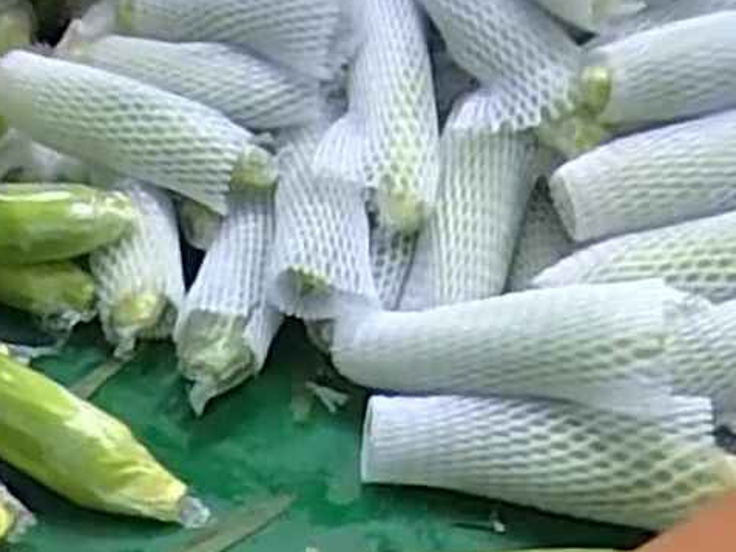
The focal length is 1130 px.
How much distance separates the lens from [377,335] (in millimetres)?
773

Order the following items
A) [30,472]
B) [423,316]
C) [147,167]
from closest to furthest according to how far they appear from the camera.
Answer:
[30,472] < [423,316] < [147,167]

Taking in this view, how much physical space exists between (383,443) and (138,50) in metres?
0.404

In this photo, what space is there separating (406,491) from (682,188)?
10.91 inches

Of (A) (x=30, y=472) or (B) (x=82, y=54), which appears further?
(B) (x=82, y=54)

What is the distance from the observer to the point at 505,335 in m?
0.737

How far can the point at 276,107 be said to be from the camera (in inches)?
34.87

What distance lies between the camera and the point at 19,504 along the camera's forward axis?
26.95 inches

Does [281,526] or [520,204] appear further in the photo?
[520,204]

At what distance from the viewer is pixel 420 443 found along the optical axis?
72.7 centimetres

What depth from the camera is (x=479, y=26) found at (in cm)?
85.3

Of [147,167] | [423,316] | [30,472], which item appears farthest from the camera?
[147,167]

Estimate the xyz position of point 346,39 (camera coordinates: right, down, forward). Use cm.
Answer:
(-1.7, -18.4, 87.9)

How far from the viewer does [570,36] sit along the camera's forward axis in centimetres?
85.3

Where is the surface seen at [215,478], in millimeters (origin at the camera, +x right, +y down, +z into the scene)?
(-101, 135, 742)

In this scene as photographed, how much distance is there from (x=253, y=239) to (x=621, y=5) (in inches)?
12.21

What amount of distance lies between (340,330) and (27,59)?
329mm

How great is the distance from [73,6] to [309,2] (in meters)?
0.307

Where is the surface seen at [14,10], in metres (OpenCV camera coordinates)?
(-0.329, -0.249, 1.021)

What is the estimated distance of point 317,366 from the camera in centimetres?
82.6

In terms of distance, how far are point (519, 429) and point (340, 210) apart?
20.5 centimetres

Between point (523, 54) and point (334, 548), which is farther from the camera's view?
point (523, 54)

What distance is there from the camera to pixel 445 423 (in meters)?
0.736
